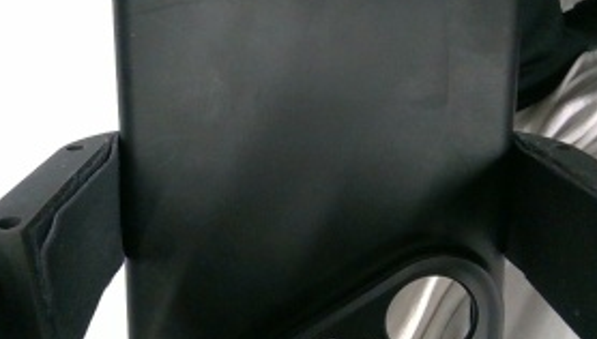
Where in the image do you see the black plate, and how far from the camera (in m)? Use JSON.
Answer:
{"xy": [312, 95], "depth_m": 0.080}

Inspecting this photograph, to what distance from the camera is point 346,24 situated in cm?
7.9

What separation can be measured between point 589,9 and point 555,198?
0.359 metres

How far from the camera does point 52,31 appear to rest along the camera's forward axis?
14.6cm

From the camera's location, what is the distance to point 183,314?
8.6 centimetres

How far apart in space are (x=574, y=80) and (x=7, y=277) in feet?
1.039

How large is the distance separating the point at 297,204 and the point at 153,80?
1.31 inches

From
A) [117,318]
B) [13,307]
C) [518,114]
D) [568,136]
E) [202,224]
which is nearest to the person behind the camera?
[13,307]

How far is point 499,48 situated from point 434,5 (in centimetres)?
1.4

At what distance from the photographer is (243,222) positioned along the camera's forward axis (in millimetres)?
83

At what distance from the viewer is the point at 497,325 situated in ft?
0.291

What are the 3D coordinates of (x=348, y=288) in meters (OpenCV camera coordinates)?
(0.009, 0.022, 0.086)

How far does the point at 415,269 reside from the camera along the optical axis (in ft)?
0.277

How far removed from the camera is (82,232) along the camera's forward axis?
7.2 centimetres

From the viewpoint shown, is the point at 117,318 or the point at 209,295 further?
the point at 117,318

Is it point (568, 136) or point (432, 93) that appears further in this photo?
point (568, 136)

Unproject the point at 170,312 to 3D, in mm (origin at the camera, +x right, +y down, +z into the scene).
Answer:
(-24, 26, 86)

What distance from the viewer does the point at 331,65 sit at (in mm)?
80
